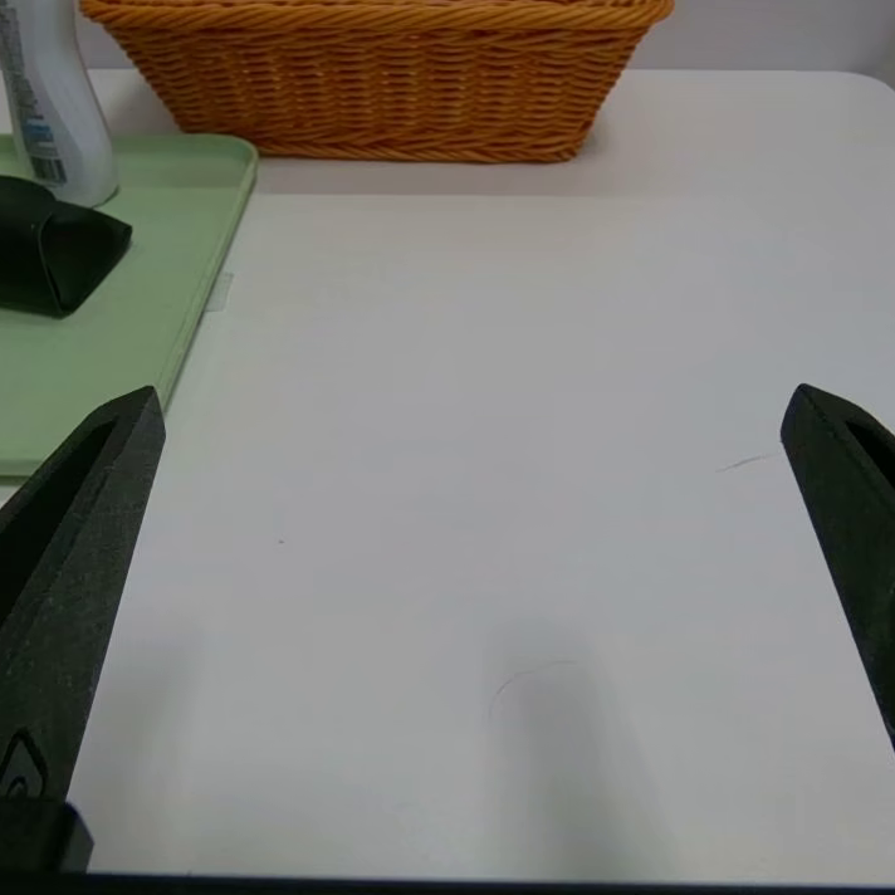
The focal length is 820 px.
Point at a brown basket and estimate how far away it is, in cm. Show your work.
Position in the image: (328, 73)
Opposite edges: (143, 76), (617, 76)
Apparent size = 617 - 143 = 474 px
Real size ≈ 24.1 cm
Distance from the camera = focal length * real size / apparent size = 820 * 24.1 / 474 = 41.7 cm
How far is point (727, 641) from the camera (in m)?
0.22
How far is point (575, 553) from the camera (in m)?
0.24
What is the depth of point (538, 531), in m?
0.24
